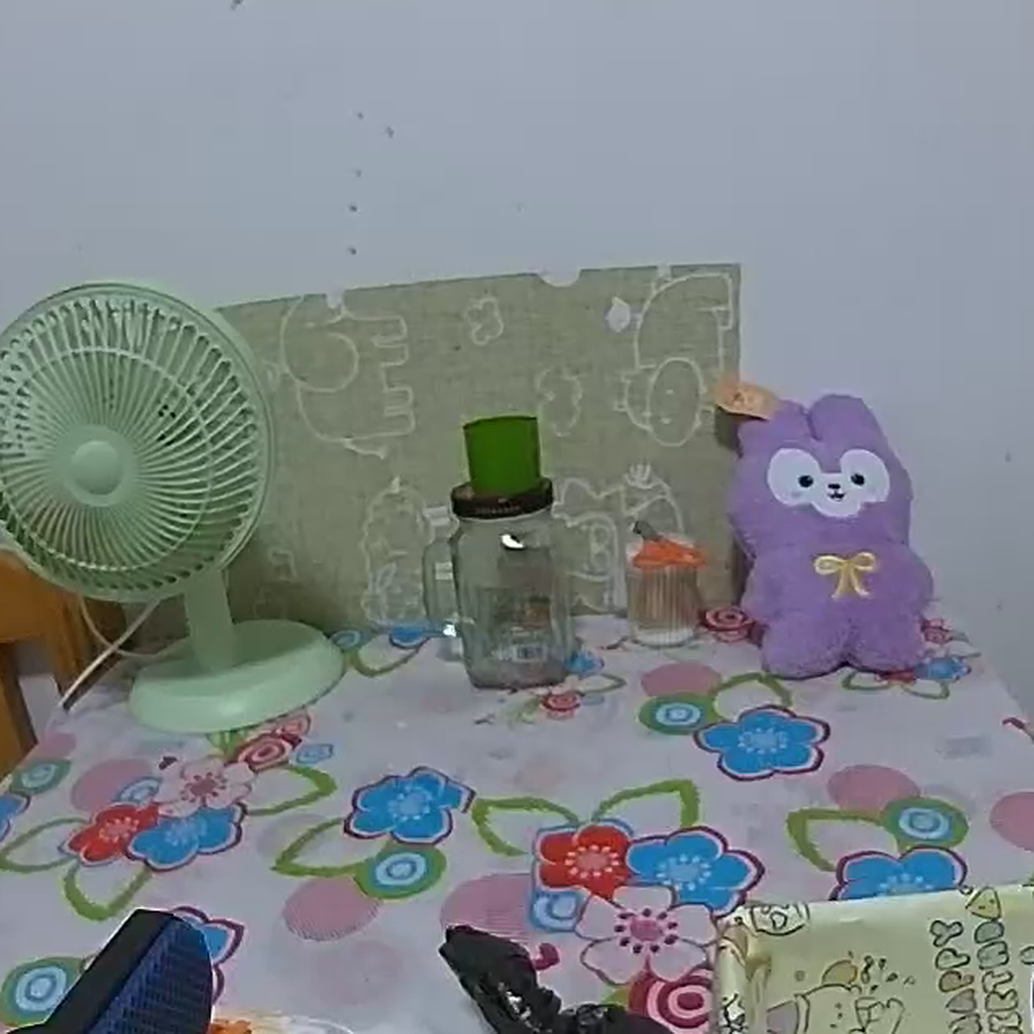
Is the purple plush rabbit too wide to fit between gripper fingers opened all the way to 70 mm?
Yes
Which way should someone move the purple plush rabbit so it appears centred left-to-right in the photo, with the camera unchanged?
Left
